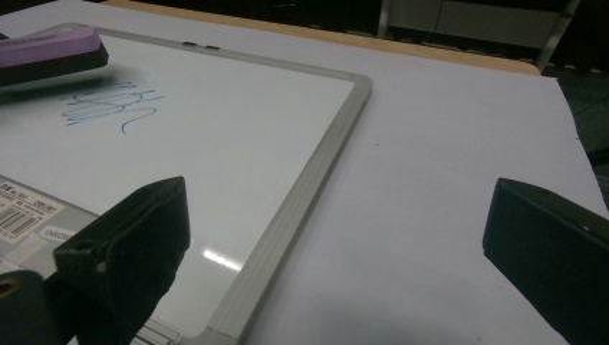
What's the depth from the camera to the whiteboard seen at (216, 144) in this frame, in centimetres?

24.8 centimetres

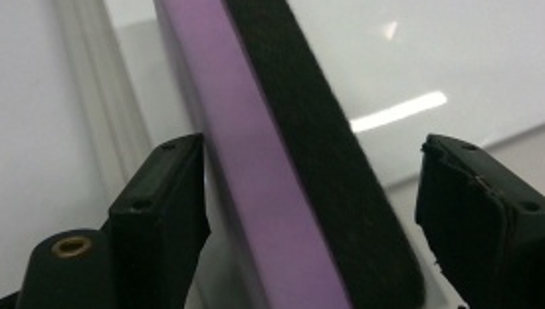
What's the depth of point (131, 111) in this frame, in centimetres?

14.4 centimetres

